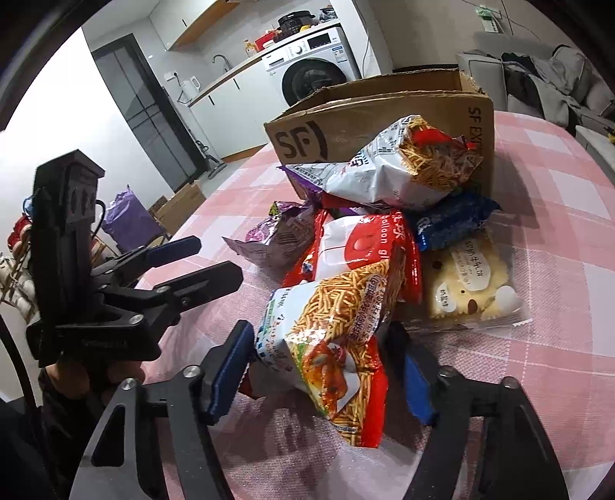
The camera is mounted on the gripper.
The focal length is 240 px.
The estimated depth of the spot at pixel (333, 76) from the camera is 134 centimetres.
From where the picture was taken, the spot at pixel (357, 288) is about 10 centimetres away.
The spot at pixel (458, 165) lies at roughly 12 centimetres from the camera.
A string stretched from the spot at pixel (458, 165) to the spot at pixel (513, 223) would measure 11 centimetres.
